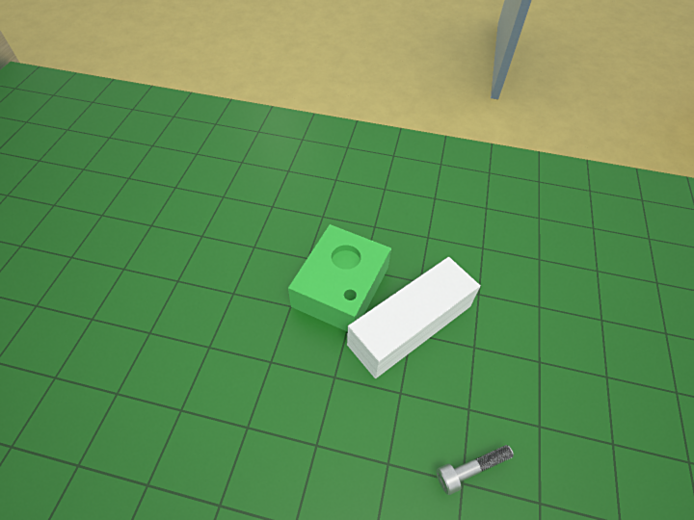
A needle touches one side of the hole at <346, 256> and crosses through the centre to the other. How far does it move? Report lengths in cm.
3 centimeters
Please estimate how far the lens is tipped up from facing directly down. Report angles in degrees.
35 deg
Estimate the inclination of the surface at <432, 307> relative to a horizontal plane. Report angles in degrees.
0 deg
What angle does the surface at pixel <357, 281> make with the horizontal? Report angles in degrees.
0 deg
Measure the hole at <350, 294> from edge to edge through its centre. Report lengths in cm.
1 centimeter
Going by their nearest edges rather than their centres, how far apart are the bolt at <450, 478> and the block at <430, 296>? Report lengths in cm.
8 centimeters
